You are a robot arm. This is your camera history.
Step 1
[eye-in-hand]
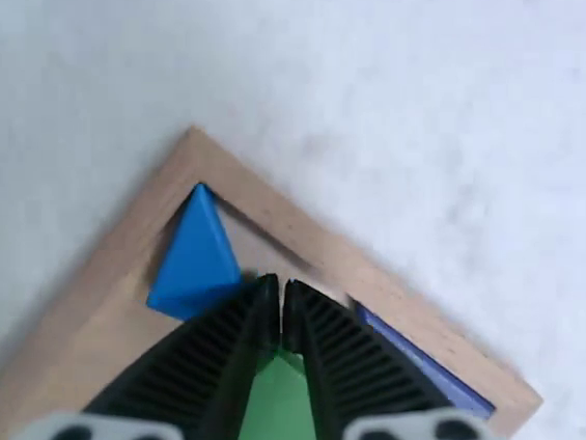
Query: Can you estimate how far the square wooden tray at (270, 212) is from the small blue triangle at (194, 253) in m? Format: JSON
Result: {"value_m": 0.02}
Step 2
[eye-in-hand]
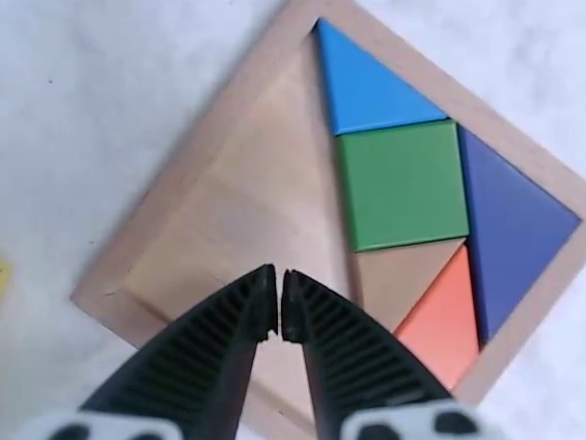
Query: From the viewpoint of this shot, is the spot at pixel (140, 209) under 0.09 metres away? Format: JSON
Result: {"value": false}
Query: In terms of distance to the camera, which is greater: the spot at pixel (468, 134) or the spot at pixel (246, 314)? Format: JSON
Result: {"value": "spot at pixel (468, 134)"}
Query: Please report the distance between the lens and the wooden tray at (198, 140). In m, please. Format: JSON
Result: {"value_m": 0.14}
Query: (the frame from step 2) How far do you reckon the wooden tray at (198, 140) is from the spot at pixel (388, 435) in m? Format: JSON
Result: {"value_m": 0.10}
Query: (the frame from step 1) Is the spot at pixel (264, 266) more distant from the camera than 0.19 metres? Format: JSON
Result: {"value": false}
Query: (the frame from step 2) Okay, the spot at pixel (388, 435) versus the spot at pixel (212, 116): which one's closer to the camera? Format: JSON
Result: {"value": "spot at pixel (388, 435)"}
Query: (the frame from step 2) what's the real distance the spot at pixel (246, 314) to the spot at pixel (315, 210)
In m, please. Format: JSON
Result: {"value_m": 0.05}
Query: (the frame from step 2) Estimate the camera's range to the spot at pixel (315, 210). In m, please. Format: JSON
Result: {"value_m": 0.15}
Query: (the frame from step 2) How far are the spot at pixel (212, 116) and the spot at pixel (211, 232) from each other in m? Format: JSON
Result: {"value_m": 0.04}
